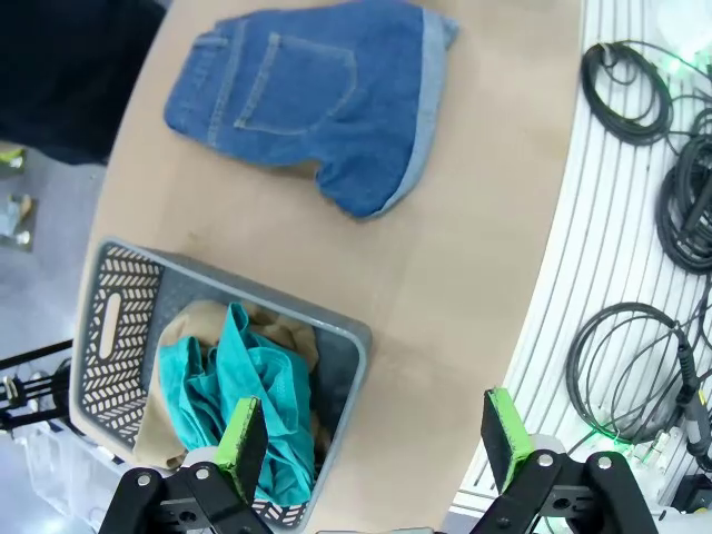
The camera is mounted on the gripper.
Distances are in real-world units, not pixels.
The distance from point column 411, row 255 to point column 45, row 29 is 56.2 cm.
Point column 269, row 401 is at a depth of 31.3 cm.
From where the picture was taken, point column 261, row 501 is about 36.2 cm away.
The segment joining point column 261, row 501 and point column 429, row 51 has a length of 50.9 cm.
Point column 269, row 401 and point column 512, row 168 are 34.5 cm apart.
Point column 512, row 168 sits 41.9 cm from the camera.
